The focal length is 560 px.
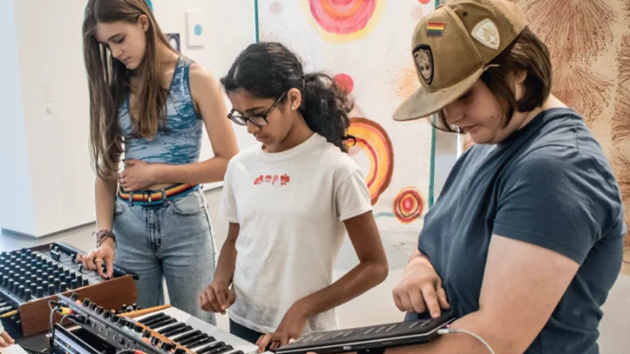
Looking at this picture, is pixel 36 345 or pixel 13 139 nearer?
pixel 36 345

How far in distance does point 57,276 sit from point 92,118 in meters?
0.52

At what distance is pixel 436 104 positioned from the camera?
87 centimetres

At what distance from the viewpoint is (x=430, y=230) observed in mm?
1126

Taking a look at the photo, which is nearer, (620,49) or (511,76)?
(511,76)

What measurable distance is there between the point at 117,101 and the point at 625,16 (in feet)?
6.43

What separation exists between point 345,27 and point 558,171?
219cm

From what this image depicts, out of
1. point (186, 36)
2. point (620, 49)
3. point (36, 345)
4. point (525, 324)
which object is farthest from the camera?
point (186, 36)

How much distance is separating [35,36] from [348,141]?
3.63 metres

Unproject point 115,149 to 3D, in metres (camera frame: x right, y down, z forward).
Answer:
(-0.66, -0.09, 1.84)

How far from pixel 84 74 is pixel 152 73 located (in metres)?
3.34

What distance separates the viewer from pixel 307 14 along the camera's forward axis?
9.18ft

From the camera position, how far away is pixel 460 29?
840mm

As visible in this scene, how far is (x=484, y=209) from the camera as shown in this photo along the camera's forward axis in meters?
0.92

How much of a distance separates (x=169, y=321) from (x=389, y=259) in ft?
8.46

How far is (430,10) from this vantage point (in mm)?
2717

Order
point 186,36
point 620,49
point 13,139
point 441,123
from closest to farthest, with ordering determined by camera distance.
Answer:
1. point 441,123
2. point 620,49
3. point 13,139
4. point 186,36

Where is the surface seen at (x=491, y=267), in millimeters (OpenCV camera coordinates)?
(253, 130, 797)

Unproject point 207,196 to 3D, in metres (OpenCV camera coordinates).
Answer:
(-1.17, 0.21, 6.13)

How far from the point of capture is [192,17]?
584cm

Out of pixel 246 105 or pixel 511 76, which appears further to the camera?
pixel 246 105

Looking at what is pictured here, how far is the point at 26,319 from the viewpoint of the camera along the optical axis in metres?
1.46

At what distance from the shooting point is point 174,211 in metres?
1.73
